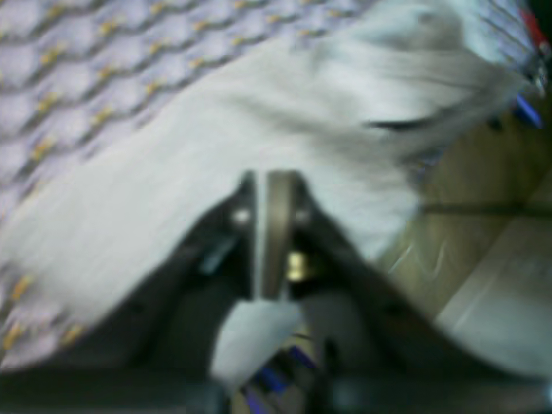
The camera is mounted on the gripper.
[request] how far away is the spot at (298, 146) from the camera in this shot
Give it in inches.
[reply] 8.6in
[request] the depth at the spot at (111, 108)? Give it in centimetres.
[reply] 18.3cm
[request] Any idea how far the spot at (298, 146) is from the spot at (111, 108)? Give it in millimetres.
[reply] 120mm
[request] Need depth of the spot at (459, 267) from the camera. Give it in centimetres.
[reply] 164.7cm
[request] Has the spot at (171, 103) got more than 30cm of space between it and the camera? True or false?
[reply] false
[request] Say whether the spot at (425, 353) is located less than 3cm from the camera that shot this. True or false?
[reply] false
